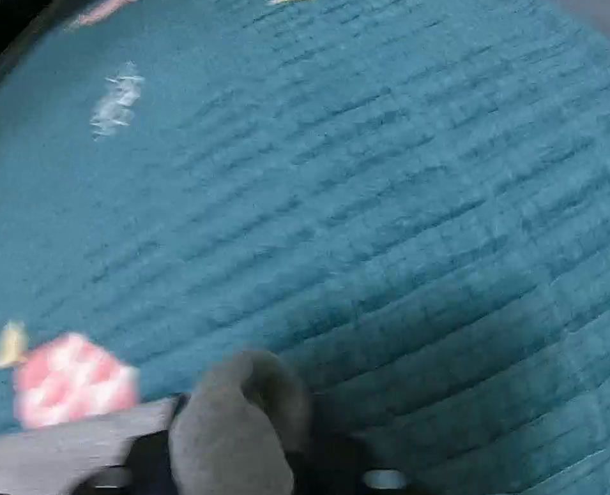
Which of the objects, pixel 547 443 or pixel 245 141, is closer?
pixel 547 443

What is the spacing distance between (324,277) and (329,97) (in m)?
0.079

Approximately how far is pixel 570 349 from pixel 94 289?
0.589ft

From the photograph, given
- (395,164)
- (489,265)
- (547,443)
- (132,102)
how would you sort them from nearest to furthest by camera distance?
(547,443), (489,265), (395,164), (132,102)

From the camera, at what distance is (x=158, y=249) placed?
15.0cm

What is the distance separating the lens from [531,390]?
0.091 meters

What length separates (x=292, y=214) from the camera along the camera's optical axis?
0.138m

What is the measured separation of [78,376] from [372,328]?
0.393 feet

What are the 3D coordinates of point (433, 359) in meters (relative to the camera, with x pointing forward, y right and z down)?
(0.104, 0.037, 0.030)

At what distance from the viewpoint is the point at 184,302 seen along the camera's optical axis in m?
0.136

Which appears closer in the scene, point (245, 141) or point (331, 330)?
point (331, 330)

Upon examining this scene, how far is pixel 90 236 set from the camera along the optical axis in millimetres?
167

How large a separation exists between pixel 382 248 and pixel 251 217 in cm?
4.9

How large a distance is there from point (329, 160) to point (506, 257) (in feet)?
0.230

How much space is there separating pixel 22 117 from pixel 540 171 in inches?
16.06

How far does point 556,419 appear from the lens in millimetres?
85

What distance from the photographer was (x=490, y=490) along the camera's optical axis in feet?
0.269

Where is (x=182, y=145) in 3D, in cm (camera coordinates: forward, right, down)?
(17.0, -5.4, -4.8)

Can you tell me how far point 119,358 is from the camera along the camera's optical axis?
13.5 centimetres

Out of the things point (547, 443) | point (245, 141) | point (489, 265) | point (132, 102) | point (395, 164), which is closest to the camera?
point (547, 443)

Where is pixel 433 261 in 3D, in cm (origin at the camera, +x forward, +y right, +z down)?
(11.6, 3.9, 0.3)

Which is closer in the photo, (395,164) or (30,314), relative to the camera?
(395,164)

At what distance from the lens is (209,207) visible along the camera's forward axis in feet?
0.493
